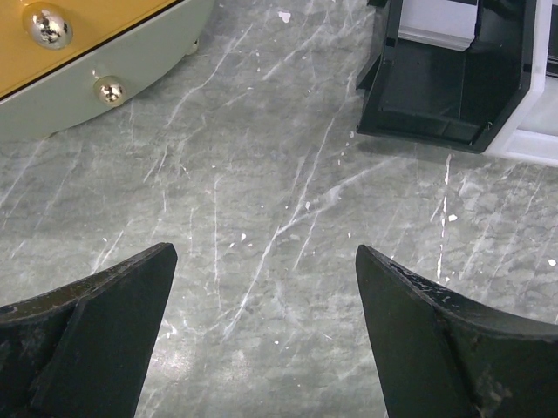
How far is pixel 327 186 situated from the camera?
0.329m

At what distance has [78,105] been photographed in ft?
0.876

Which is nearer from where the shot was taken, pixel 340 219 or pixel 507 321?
pixel 507 321

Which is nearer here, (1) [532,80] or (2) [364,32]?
(1) [532,80]

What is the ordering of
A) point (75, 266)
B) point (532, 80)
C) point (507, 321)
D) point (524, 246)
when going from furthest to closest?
point (524, 246), point (75, 266), point (532, 80), point (507, 321)

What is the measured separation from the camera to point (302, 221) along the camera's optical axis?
32.5 centimetres

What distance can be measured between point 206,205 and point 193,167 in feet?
0.126

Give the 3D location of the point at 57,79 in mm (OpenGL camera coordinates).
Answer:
(-150, 90, -230)

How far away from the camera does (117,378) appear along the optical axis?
0.095 metres

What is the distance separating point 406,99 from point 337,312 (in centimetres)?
21.7

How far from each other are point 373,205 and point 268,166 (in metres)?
0.108

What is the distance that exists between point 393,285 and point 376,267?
1.7 centimetres

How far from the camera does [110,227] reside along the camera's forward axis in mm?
312

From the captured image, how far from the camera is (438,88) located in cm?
33.7

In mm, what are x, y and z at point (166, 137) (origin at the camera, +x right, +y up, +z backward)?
(-106, 70, -322)

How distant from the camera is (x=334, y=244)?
0.325 m

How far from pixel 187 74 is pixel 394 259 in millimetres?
268

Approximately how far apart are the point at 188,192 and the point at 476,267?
288 mm

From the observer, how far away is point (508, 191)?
1.120 ft

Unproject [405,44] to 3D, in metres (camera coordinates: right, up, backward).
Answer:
(0.127, 0.166, -0.337)

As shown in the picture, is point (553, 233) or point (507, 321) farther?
point (553, 233)

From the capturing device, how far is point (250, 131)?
12.90 inches

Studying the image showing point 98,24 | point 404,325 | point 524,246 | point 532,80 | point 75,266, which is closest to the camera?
point 404,325
